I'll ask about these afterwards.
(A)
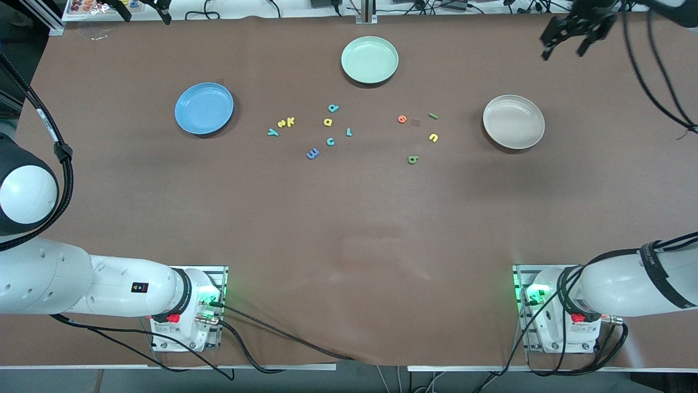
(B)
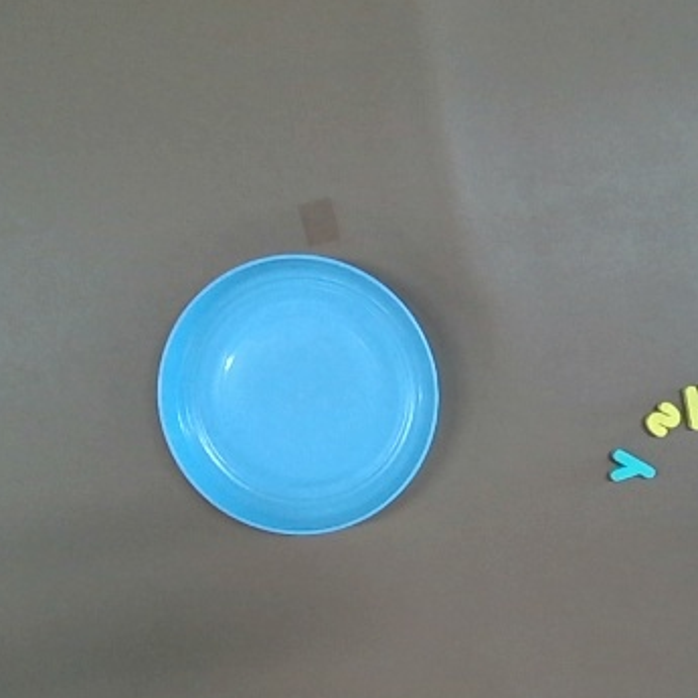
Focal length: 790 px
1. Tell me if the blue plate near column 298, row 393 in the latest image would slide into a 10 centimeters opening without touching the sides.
no
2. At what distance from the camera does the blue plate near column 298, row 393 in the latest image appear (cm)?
Maybe 57.2 centimeters.
